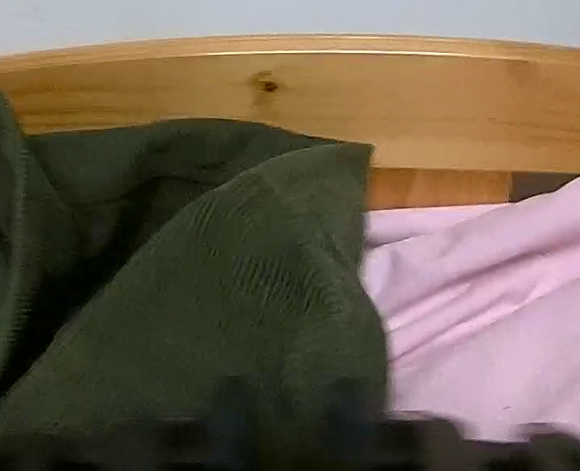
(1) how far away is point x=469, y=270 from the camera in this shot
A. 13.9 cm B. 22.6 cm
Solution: B.
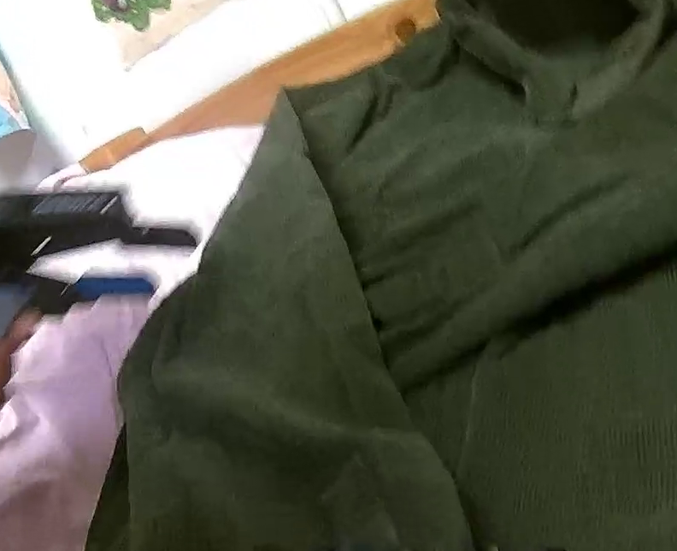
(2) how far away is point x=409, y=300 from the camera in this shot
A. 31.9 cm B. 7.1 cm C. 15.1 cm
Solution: A.
